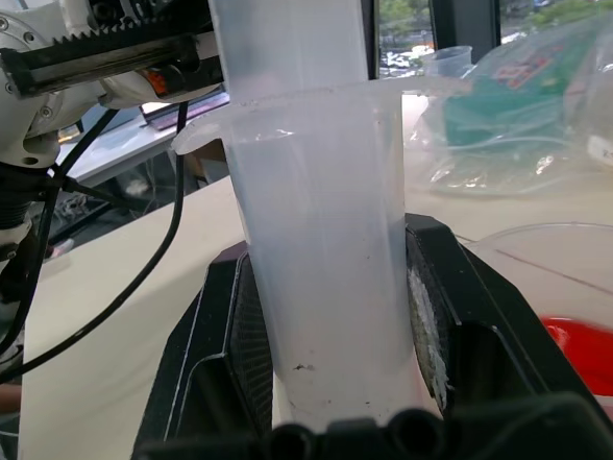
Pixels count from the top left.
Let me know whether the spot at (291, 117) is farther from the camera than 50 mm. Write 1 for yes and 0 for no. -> 1
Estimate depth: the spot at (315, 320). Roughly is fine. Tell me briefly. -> That's 81 mm.
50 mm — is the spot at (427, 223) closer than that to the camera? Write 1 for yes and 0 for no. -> 0
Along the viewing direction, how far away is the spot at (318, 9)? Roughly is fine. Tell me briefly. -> It's 72 mm away.
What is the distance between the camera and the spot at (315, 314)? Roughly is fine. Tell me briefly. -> 81 mm or so.
